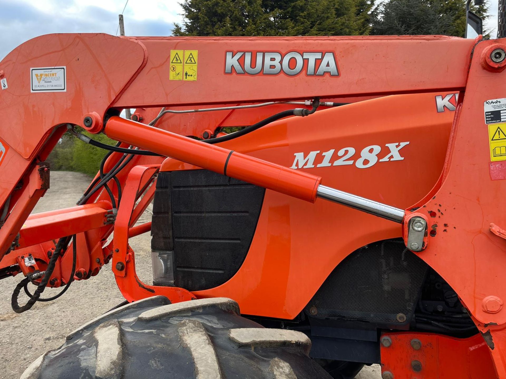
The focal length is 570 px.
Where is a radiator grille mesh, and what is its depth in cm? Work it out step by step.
Location: (372, 285)
Opposite edges: (306, 310), (426, 265)
Span in pixels = √((426 − 306)² + (310 − 265)²) = 128 px
Actual span ≈ 46.1 cm
Distance from the camera = focal length × actual span / span in pixels = 570 × 46.1 / 128 = 205.3 cm
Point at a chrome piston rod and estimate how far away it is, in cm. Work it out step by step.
Location: (360, 203)
Opposite edges: (317, 189), (403, 217)
Span in pixels = √((403 − 317)² + (217 − 189)²) = 90 px
Actual span ≈ 28.9 cm
Distance from the camera = focal length × actual span / span in pixels = 570 × 28.9 / 90 = 183.0 cm
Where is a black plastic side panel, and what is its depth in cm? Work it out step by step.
Location: (205, 224)
Opposite edges: (204, 170), (205, 288)
Span in pixels = √((205 − 204)² + (288 − 170)²) = 118 px
Actual span ≈ 46.1 cm
Distance from the camera = focal length × actual span / span in pixels = 570 × 46.1 / 118 = 222.7 cm
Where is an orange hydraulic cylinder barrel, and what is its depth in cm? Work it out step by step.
Location: (216, 158)
Opposite edges: (105, 125), (316, 190)
Span in pixels = √((316 − 105)² + (190 − 125)²) = 221 px
Actual span ≈ 75.2 cm
Distance from the camera = focal length × actual span / span in pixels = 570 × 75.2 / 221 = 194.0 cm
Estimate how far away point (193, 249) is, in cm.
225.9
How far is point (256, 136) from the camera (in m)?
2.194
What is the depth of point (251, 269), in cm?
213.2
